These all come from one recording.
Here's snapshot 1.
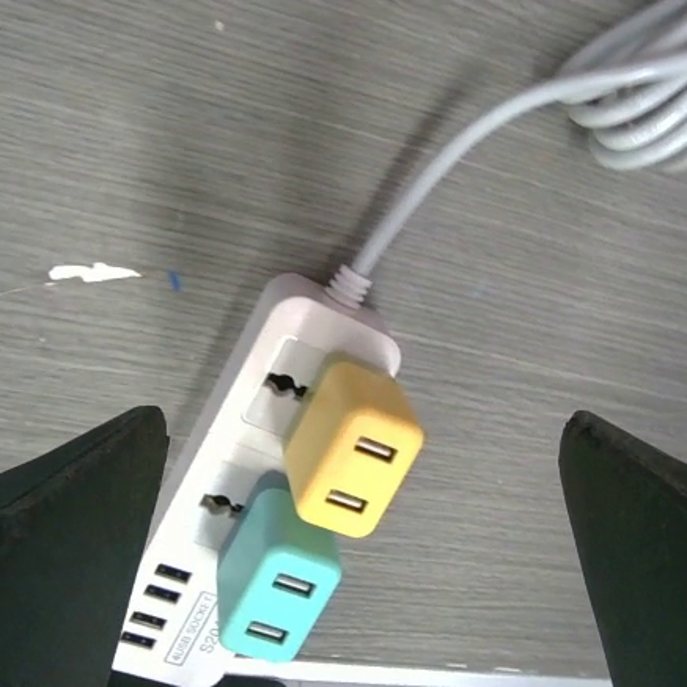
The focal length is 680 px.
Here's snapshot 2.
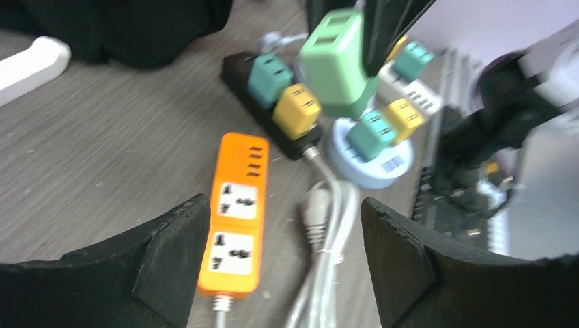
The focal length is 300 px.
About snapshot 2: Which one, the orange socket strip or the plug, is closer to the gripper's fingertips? orange socket strip
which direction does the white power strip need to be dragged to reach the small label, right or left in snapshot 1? left
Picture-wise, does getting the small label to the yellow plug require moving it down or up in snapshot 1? up
